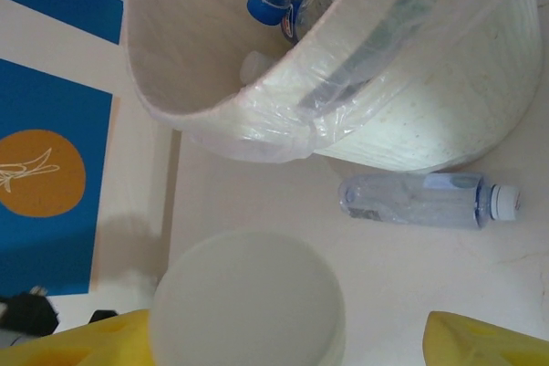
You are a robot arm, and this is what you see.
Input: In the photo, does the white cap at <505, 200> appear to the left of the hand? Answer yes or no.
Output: No.
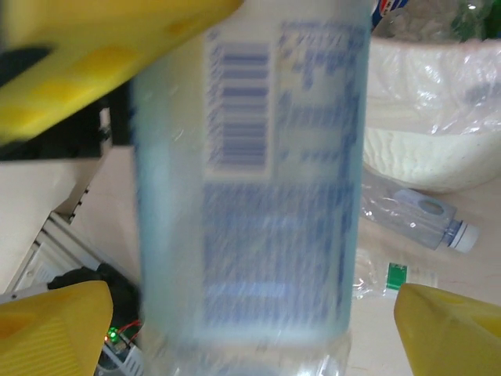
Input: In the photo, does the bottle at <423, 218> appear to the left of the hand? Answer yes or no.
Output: No.
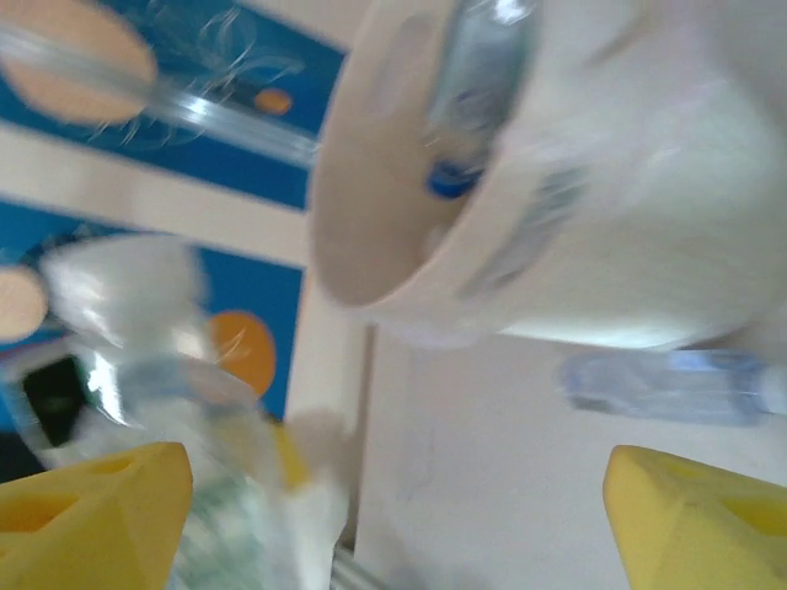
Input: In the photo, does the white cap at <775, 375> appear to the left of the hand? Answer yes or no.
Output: No.
